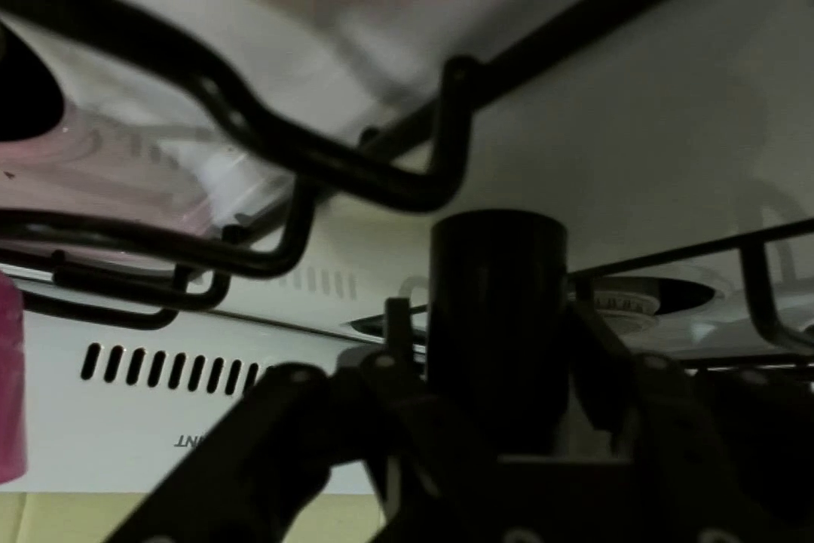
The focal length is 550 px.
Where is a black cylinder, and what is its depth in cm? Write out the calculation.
Position in the image: (495, 366)
Endpoints: (428, 331), (556, 331)
Size in the image = 556 - 428 = 128 px
True size ≈ 3.5 cm
Depth = focal length · true size / size in the image = 550 · 3.5 / 128 = 15.0 cm
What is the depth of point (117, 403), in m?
0.292
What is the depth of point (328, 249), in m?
0.195
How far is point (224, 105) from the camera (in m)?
0.070
